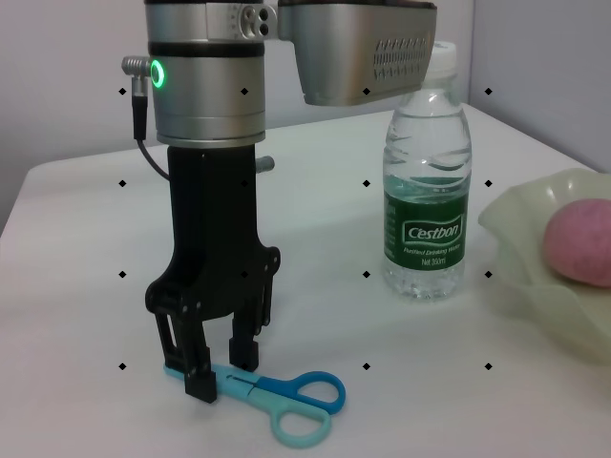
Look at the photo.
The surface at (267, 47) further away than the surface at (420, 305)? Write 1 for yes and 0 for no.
1
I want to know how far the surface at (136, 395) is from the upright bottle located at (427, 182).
About 22.9 centimeters.
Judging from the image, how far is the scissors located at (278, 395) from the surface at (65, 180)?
About 45.8 centimeters.
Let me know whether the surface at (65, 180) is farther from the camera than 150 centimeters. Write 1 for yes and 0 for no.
0
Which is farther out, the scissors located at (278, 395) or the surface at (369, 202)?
The surface at (369, 202).
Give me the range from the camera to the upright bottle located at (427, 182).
About 38.1 centimeters.
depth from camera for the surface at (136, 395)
About 36.1 centimeters.
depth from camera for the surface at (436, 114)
About 37.1 centimeters.
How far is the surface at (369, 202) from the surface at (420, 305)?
About 17.7 centimeters.
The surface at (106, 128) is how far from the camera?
About 76.3 centimeters.
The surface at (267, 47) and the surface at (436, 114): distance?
About 45.8 centimeters.
